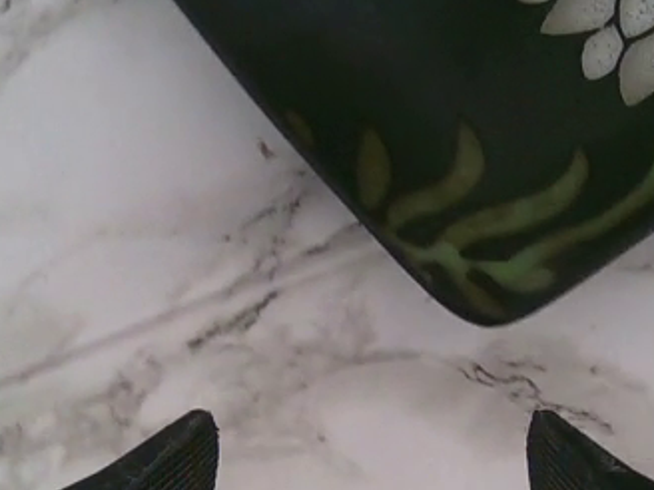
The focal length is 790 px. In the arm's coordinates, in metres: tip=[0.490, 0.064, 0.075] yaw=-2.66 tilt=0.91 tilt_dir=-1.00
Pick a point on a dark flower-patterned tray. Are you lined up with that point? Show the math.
Dark flower-patterned tray: pixel (515, 80)
Where the gripper would land, going straight down: (391, 409)
Offset right in the picture ≈ 0.032 m
Offset up in the picture ≈ 0.084 m
Picture right, in the arm's axes = (cos(yaw), sin(yaw)) = (cos(-2.66), sin(-2.66)) = (-0.886, -0.463)
Picture up, in the arm's axes = (-sin(yaw), cos(yaw)) = (0.463, -0.886)
Move = offset right × picture right + offset up × picture up = 0.032 × (-0.886, -0.463) + 0.084 × (0.463, -0.886) = (0.011, -0.089) m
Target = tip + move = (0.490, 0.064) + (0.011, -0.089) = (0.501, -0.025) m
Distance to move = √(0.011² + (-0.089)²) = 0.090 m
Lined up (within 0.02 m)? 0.090 ≥ 0.02, so no
